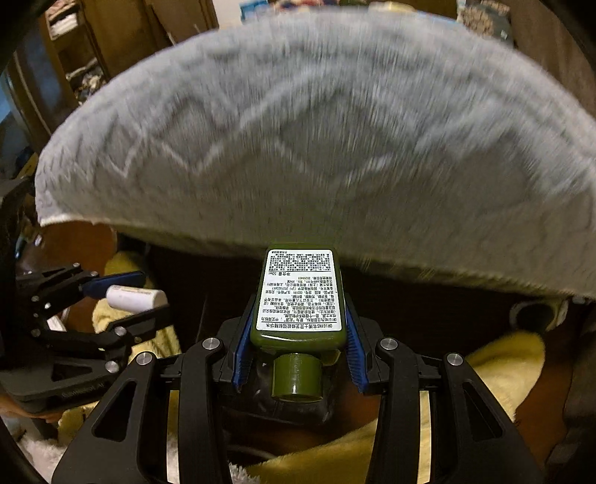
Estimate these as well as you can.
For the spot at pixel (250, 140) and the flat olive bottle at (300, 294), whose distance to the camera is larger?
The spot at pixel (250, 140).

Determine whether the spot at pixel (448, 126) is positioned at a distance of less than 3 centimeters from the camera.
No.

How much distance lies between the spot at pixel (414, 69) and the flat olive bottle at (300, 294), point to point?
~12.4 centimeters.

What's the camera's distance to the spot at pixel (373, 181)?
~11.8 centimeters.

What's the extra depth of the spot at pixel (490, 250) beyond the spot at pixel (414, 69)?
~4.7 centimeters.

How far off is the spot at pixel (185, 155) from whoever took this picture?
~13.6 centimeters.

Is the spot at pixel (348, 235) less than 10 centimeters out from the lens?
No.

